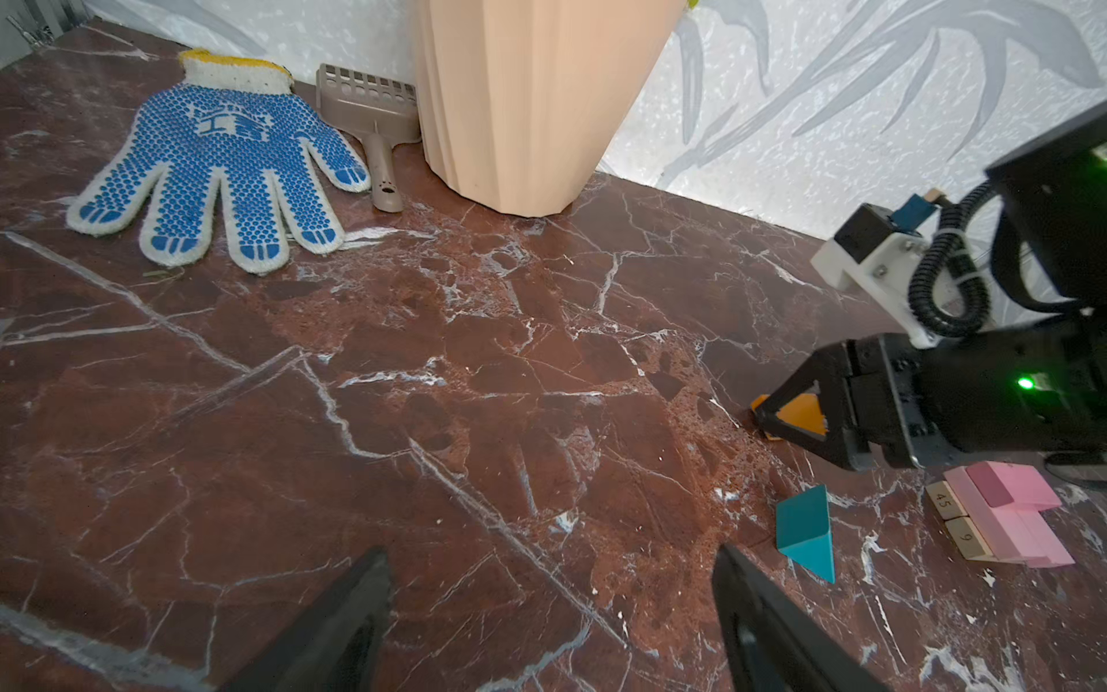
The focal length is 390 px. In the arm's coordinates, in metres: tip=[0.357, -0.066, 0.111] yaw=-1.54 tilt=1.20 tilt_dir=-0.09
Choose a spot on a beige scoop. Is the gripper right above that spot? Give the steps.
Beige scoop: at (373, 119)
Going straight down, the gripper lands at: (474, 628)
Error right in the image ≈ -0.132 m
Error up in the image ≈ 0.331 m
Image right, in the arm's axes = (cos(yaw), sin(yaw)) = (cos(-1.54), sin(-1.54)) = (0.031, -1.000)
Image up, in the arm's axes = (-sin(yaw), cos(yaw)) = (1.000, 0.031)
Move = error right × image right + error up × image up = -0.132 × (0.031, -1.000) + 0.331 × (1.000, 0.031) = (0.327, 0.142) m
Goal = tip + move = (0.357, -0.066) + (0.327, 0.142) = (0.684, 0.076) m
Length of the move = √(0.327² + 0.142²) = 0.357 m
Lined up (within 0.02 m)? 0.357 ≥ 0.02, so no
